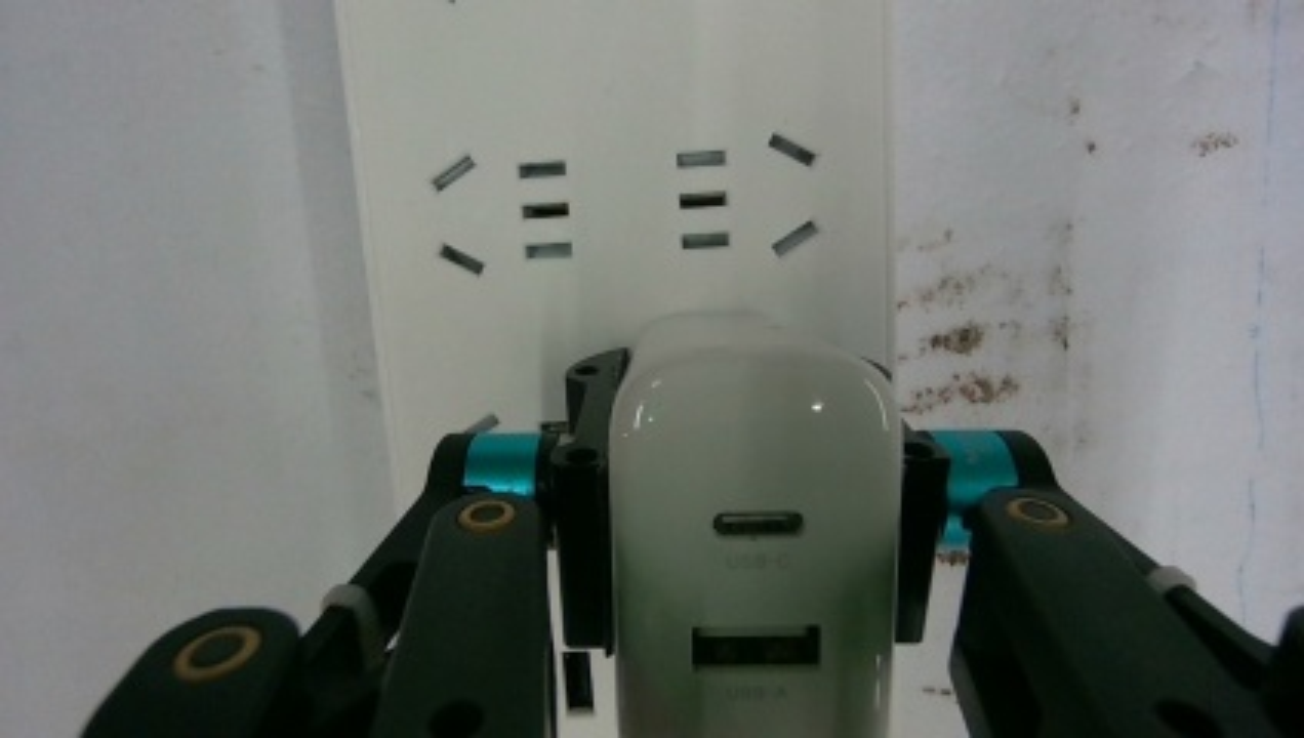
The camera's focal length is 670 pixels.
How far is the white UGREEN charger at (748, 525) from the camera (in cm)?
7.1
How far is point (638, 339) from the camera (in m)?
0.109
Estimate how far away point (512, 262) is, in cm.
10.9
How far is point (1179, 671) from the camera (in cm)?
5.1
